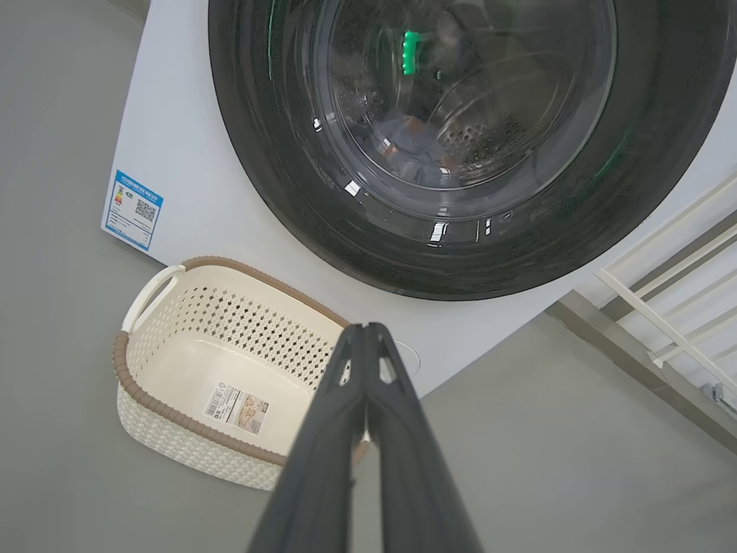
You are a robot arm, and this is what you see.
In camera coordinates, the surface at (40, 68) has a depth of 0.628 m.
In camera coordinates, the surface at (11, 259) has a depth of 0.442 m.
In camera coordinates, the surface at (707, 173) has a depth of 0.365 m.
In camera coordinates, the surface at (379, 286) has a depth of 0.457 m.
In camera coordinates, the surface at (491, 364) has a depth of 0.875 m.
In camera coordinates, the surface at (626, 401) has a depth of 1.187 m.
